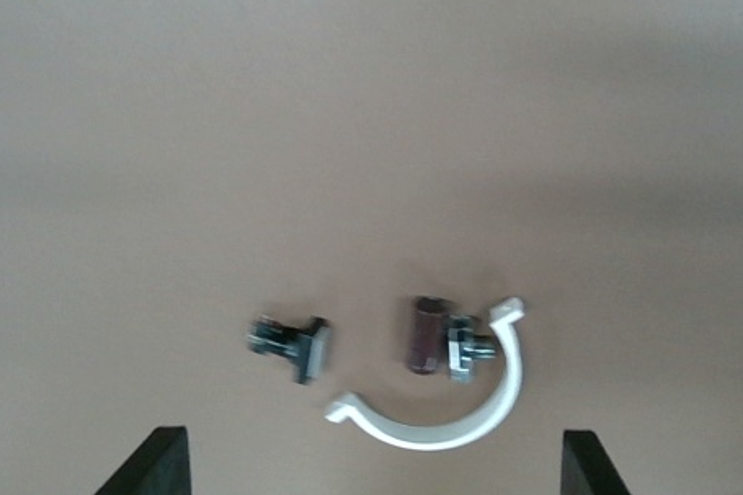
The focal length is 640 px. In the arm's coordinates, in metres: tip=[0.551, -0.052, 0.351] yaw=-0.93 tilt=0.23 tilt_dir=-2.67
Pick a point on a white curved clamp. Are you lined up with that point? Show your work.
White curved clamp: at (435, 438)
Where the gripper would land: (418, 167)
Offset right in the image ≈ 0.011 m
Offset up in the image ≈ -0.249 m
Image right, in the arm's axes = (cos(yaw), sin(yaw)) = (cos(-0.93), sin(-0.93)) = (0.598, -0.802)
Image up, in the arm's axes = (-sin(yaw), cos(yaw)) = (0.802, 0.598)
Move = offset right * image right + offset up * image up = 0.011 * (0.598, -0.802) + (-0.249) * (0.802, 0.598) = (-0.193, -0.158) m
New position = tip + move = (0.551, -0.052) + (-0.193, -0.158) = (0.358, -0.210) m
Length of the move = sqrt((-0.193)^2 + (-0.158)^2) = 0.249 m
Lined up (within 0.02 m)? 0.249 >= 0.02, so no
